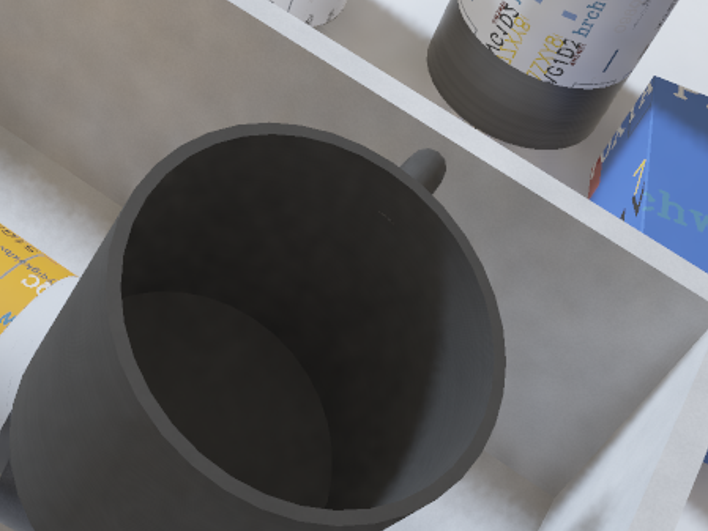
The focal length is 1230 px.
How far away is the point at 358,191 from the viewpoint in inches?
11.45

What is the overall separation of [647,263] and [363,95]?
9.7 centimetres

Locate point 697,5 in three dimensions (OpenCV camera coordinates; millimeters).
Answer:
(186, -141, 670)

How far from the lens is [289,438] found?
338 millimetres

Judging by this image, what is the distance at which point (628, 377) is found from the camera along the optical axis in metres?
0.391

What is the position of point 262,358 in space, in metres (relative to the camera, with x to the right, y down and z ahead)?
(-0.026, 0.026, 0.345)

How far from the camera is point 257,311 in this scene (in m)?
0.346

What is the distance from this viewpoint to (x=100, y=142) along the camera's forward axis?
0.447 meters

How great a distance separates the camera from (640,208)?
46.6cm

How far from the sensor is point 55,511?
0.285 meters

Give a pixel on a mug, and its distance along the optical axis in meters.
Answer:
(262,366), 0.344 meters

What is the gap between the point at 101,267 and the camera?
24.5 cm
